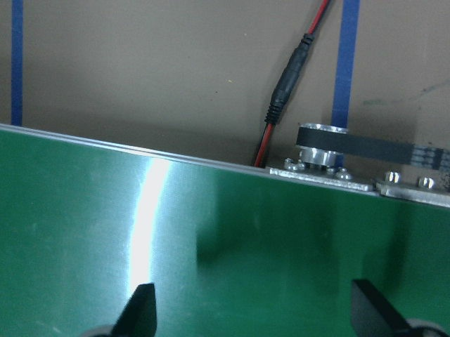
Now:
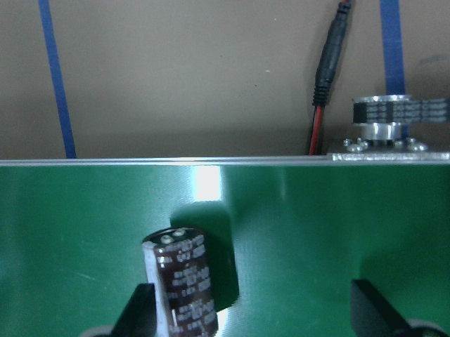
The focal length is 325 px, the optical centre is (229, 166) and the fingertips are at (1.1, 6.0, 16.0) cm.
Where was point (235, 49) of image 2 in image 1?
[203, 54]
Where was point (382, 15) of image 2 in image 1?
[339, 53]
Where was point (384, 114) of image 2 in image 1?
[323, 142]
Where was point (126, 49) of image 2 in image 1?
[96, 28]
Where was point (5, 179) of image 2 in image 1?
out of view
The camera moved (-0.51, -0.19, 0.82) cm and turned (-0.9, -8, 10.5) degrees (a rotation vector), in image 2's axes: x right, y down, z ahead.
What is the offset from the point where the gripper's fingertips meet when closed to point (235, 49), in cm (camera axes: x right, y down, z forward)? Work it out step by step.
Same point in image 1: (203, 54)
Lens distortion: small
With the camera's turn undone = (203, 54) rotated by (0.9, 8, -10.5) degrees = (228, 51)
Shift in x = 228 - 235 = -7 px, too small to triangulate
Depth by eye ≈ 21.6 cm
Right of the camera = (x - centre x) · depth / focal length = (235 - 229) · 21.6 / 325 = 0.4 cm
Down from the camera = (y - centre y) · depth / focal length = (49 - 166) · 21.6 / 325 = -7.8 cm
Offset = (right, down, depth) - fingertips = (0.4, -7.8, 21.6) - (1.1, 6.0, 16.0) = (-0.7, -13.8, 5.6) cm
If I closed now, would that point be between the fingertips? no
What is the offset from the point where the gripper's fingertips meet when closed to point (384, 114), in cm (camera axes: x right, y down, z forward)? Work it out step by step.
Same point in image 1: (323, 142)
Lens distortion: small, but the shift is too small to rely on once the turn is undone
Depth by eye ≈ 15.5 cm
Right of the camera = (x - centre x) · depth / focal length = (384 - 229) · 15.5 / 325 = 7.4 cm
Down from the camera = (y - centre y) · depth / focal length = (114 - 166) · 15.5 / 325 = -2.5 cm
Offset = (right, down, depth) - fingertips = (7.4, -2.5, 15.5) - (1.1, 6.0, 16.0) = (6.3, -8.5, -0.5) cm
If I closed now, would that point be between the fingertips? no
